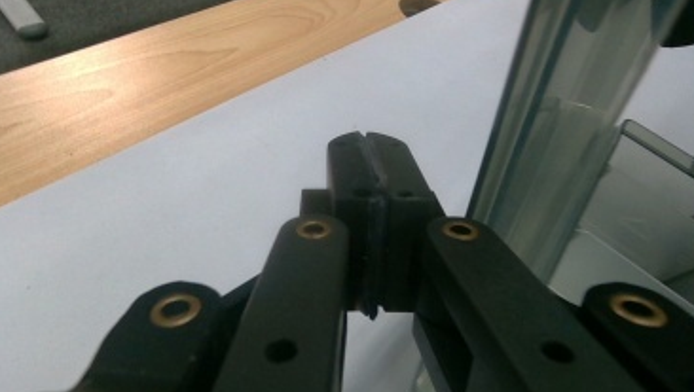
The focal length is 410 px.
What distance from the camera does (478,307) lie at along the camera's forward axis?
0.200ft

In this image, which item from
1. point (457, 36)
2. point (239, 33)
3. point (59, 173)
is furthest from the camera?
point (457, 36)

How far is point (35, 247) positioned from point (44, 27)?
3.851 feet

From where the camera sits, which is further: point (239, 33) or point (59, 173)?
point (239, 33)

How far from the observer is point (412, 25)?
1.003 ft

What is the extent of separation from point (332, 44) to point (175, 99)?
124 millimetres

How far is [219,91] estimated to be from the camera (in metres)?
0.25

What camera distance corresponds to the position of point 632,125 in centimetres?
22.6

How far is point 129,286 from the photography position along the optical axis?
0.518 ft

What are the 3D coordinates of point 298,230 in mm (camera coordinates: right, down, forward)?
(-10, 7, 81)

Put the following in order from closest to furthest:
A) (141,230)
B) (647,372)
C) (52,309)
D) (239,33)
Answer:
(647,372) < (52,309) < (141,230) < (239,33)

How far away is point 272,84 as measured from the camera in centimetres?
23.9

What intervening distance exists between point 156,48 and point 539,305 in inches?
10.82

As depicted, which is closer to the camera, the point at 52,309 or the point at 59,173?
the point at 52,309

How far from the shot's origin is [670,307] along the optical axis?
0.208 ft

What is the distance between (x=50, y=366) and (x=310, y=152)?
141 mm

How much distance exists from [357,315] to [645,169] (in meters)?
0.17

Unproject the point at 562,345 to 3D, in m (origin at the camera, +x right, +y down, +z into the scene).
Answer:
(0.028, 0.020, 0.054)

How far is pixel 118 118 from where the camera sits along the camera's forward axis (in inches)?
8.86

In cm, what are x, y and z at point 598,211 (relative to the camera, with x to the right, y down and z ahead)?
(13.0, 0.8, 21.6)

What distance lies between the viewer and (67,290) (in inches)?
5.96

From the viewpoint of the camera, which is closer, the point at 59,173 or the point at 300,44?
the point at 59,173

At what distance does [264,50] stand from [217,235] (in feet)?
0.52
